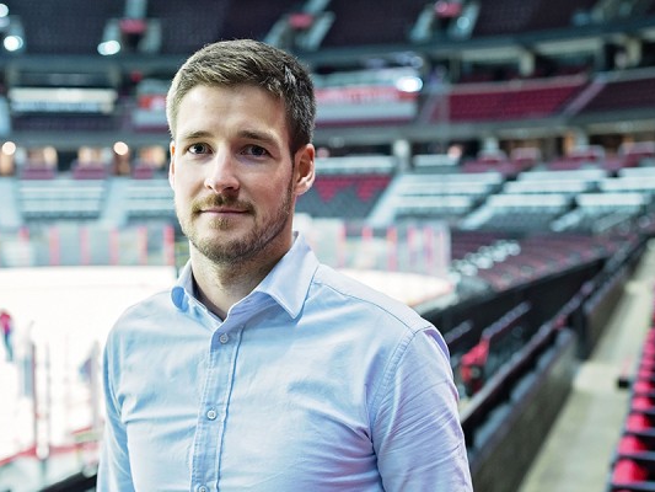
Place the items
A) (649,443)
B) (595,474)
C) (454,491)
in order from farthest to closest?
1. (595,474)
2. (649,443)
3. (454,491)

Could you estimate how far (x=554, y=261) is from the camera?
12.3 metres

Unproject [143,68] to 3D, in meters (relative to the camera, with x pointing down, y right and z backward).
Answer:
(-5.70, -5.91, -26.09)

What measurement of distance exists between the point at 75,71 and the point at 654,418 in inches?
1032

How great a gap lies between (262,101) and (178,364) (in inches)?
13.7

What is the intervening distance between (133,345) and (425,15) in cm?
2593

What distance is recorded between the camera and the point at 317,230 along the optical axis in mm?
10394

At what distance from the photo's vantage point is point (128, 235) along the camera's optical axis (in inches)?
543

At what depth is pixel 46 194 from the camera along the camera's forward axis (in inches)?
892

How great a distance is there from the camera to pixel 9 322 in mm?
3793

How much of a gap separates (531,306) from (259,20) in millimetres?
21318

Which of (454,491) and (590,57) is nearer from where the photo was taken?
(454,491)

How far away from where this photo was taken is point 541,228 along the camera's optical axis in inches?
651

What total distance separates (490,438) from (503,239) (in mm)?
13339

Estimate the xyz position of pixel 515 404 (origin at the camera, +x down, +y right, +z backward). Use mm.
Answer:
(719, 856, -3677)

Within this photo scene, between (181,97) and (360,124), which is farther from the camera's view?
(360,124)

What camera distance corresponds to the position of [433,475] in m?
0.92

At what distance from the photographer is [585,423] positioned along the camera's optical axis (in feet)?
15.6

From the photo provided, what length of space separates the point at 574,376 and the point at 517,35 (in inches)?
753

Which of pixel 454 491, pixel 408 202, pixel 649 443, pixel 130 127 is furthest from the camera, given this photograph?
pixel 130 127

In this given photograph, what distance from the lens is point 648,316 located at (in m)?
7.92

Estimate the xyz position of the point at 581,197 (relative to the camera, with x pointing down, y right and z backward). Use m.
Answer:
(-1.11, 5.80, -18.40)
